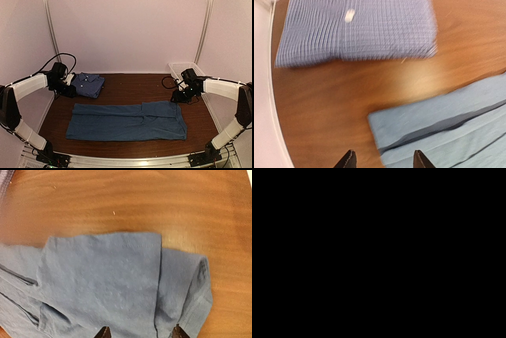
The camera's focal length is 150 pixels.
The remaining forward travel before the fingers are even with the folded cloth at (107, 292) is 83 mm.
The lateral correction needed for the folded cloth at (107, 292) is to the left.
